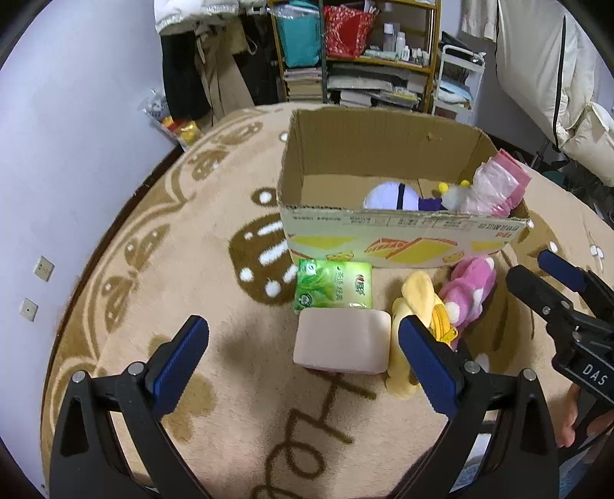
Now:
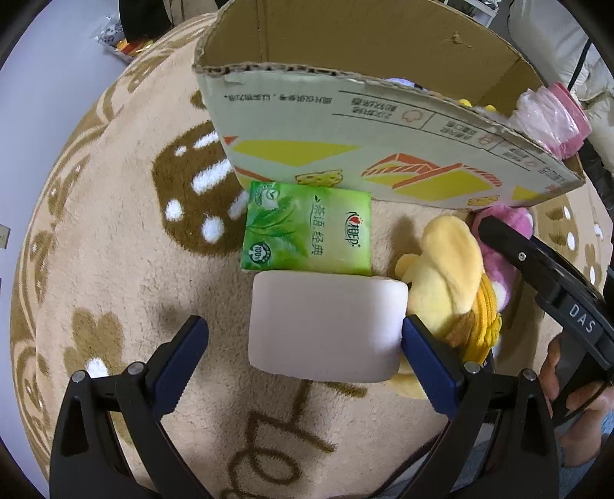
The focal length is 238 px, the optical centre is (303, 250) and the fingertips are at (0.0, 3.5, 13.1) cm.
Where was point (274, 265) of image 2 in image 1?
[314, 305]
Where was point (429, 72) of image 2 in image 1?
[414, 163]
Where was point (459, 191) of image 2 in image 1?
[432, 254]
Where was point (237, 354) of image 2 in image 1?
[286, 367]
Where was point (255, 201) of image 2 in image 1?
[302, 270]
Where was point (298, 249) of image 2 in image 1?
[328, 297]
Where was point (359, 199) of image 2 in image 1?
[364, 267]
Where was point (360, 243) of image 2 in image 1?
[364, 293]
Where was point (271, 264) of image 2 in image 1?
[312, 305]
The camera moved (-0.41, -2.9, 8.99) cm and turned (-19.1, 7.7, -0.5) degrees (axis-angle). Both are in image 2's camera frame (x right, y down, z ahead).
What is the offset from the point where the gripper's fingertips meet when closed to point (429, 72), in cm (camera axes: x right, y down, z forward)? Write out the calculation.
Match in image 1: (414, 163)
Lens distortion: too large to triangulate
Depth ≈ 15.8 cm
Right of the camera ≈ 12.3 cm
Down from the camera ≈ -17.4 cm
From the fingertips = (right, down, depth) - fingertips = (12.3, -17.4, 15.8) - (0.0, 3.5, 13.1) = (12.3, -20.9, 2.7) cm
Between the fingers? no
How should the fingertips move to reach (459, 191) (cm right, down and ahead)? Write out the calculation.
Match in image 1: (432, 254)
Lens distortion: too large to triangulate
Depth ≈ 12.9 cm
Right of the camera ≈ 10.3 cm
Down from the camera ≈ -3.9 cm
From the fingertips = (right, down, depth) - fingertips = (10.3, -3.9, 12.9) - (0.0, 3.5, 13.1) = (10.3, -7.4, -0.2) cm
Between the fingers? no
